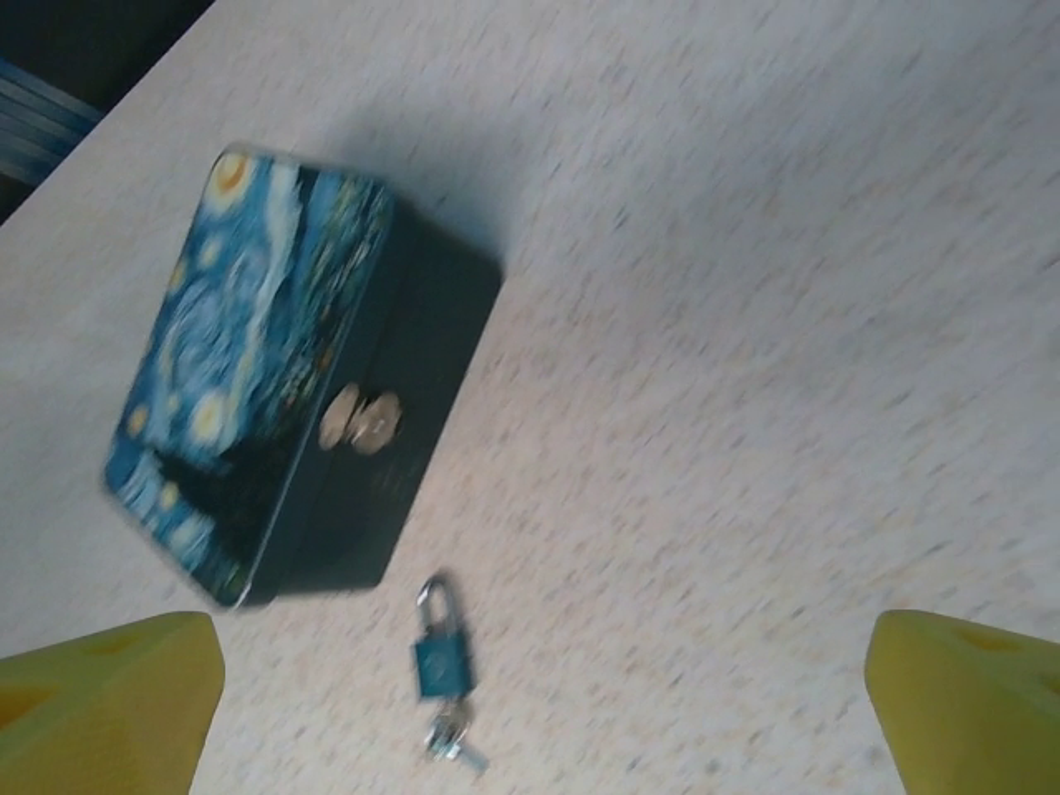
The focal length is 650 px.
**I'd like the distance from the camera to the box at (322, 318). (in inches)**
9.4 inches

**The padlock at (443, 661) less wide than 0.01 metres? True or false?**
false

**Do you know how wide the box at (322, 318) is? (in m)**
0.143 metres

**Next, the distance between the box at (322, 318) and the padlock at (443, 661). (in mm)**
147 millimetres

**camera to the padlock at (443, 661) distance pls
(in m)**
0.268 metres

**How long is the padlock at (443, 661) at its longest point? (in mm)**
49 millimetres

